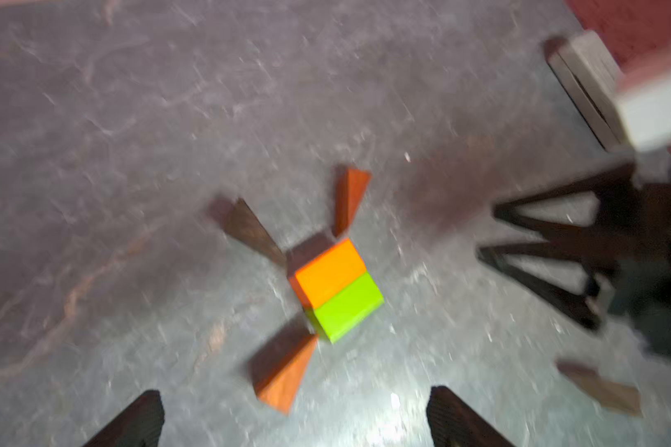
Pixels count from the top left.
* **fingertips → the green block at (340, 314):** 14.0 cm
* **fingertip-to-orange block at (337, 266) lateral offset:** 3.7 cm to the right
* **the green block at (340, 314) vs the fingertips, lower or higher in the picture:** higher
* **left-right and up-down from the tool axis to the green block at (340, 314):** 3.8 cm to the right / 6.4 cm down
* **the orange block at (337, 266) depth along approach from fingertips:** 14.3 cm
